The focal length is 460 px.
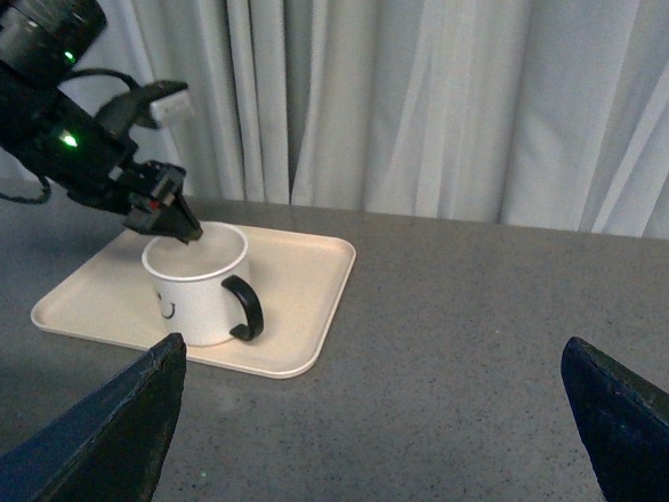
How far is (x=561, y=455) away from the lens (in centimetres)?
33.5

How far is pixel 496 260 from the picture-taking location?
0.55 metres

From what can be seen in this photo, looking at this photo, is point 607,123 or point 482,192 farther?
point 482,192

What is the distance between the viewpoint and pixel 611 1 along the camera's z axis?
0.43 m

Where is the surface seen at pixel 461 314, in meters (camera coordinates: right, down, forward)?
(0.132, 0.066, 0.471)

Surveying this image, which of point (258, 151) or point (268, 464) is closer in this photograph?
point (268, 464)

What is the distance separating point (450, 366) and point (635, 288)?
0.840ft

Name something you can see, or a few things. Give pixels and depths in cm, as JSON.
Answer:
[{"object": "desk", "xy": [485, 310], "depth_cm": 47.4}]

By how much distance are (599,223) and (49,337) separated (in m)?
0.65

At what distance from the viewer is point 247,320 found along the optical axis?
401 millimetres

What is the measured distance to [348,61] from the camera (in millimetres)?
554

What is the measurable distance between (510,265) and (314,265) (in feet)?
0.78

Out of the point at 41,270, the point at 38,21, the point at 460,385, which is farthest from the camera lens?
the point at 41,270

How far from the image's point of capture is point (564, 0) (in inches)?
17.82

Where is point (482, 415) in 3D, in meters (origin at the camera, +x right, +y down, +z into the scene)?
(0.119, 0.133, 0.366)

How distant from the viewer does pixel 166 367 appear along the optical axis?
8.8cm

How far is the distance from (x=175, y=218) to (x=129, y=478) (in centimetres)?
35.5

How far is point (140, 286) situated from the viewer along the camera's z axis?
51.8 centimetres
